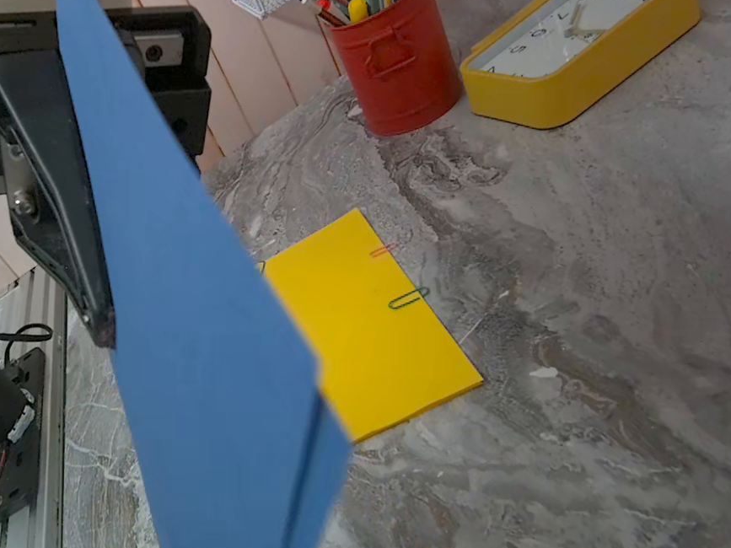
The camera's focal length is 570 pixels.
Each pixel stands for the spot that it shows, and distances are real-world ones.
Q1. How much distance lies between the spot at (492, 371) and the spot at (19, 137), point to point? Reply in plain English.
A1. About 307 millimeters, straight-line.

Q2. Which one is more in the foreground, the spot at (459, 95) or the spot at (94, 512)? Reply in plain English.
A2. The spot at (94, 512) is in front.

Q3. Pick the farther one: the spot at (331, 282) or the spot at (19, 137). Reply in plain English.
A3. The spot at (331, 282).

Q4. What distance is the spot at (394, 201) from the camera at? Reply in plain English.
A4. I'd estimate 530 millimeters.

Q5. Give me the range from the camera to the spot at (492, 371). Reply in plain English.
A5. 381 millimeters, roughly.

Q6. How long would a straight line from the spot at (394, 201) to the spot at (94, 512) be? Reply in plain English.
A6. I'd say 348 millimeters.

